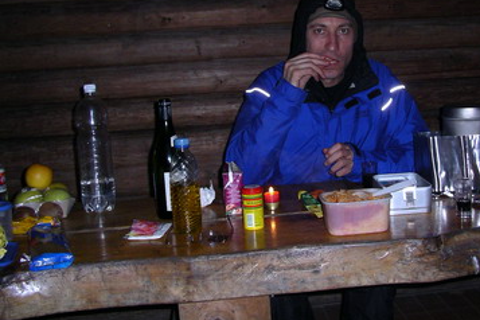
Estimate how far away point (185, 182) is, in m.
1.320
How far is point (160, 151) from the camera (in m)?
1.498
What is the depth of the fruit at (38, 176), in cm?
165.7
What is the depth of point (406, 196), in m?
1.520
